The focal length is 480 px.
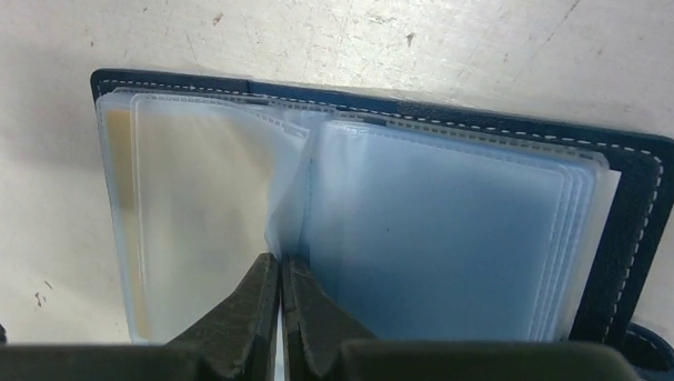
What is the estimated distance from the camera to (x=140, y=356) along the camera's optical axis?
0.032 meters

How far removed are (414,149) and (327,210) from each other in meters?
0.029

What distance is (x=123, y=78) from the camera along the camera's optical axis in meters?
0.154

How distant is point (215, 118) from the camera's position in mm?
136

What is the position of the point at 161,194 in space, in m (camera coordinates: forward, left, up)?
(0.151, 0.057, -0.001)

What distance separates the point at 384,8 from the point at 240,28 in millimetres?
41

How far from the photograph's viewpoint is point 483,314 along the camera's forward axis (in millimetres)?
121

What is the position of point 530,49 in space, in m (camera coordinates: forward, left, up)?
(0.108, -0.041, 0.030)

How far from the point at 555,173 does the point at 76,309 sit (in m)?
0.208

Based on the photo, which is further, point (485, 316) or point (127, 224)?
point (127, 224)

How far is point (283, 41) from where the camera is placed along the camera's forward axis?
128 millimetres

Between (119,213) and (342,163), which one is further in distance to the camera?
(119,213)

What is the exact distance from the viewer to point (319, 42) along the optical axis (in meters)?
0.125

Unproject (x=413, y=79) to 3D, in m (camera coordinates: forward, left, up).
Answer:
(0.119, -0.018, 0.027)

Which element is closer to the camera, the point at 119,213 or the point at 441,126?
the point at 441,126

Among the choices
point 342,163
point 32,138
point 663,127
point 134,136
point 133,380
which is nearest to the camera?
point 133,380

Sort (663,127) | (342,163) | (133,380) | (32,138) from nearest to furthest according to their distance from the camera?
(133,380) < (663,127) < (342,163) < (32,138)

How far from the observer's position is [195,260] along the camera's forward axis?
155mm

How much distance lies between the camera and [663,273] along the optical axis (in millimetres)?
113

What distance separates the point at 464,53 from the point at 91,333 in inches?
7.94

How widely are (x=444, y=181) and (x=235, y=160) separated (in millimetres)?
59

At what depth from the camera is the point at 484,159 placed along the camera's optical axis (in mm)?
111

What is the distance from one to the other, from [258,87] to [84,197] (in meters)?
0.096
